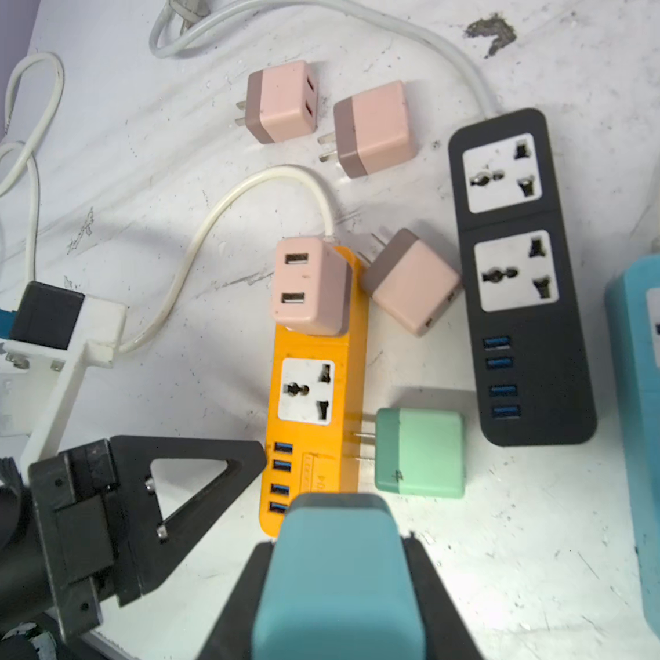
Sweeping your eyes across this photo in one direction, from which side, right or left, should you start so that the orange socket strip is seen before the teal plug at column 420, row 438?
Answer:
left
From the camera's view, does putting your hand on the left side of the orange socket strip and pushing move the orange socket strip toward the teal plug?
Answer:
yes
